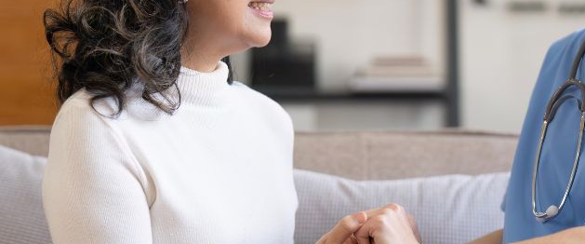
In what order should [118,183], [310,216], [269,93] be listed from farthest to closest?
1. [269,93]
2. [310,216]
3. [118,183]

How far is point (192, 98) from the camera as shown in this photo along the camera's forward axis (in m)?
1.61

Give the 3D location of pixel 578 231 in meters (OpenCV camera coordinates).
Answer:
(0.30, 0.12, 1.32)

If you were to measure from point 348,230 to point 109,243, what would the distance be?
0.89 feet

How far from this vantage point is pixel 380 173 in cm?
211

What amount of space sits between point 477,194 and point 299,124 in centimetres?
224

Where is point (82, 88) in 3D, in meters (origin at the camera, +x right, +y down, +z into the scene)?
(-0.25, -0.04, 1.56)

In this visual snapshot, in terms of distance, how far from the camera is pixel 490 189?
1955mm

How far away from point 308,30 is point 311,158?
6.89ft

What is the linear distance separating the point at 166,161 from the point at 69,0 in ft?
0.95

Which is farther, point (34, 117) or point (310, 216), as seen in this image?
point (34, 117)

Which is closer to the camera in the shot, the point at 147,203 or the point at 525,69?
the point at 147,203

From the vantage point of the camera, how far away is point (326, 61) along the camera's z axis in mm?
4192

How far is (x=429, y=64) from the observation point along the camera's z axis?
3.91 metres

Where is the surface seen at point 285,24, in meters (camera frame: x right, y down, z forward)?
(-0.02, -0.31, 4.01)

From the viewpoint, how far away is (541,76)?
173 centimetres

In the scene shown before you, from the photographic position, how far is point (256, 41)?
5.41 ft

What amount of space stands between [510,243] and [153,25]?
0.51 metres

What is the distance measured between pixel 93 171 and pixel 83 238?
0.25ft

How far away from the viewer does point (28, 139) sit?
7.10ft

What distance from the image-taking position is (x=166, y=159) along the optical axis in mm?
1510

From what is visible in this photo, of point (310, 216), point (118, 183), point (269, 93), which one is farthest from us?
point (269, 93)

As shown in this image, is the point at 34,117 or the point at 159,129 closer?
the point at 159,129
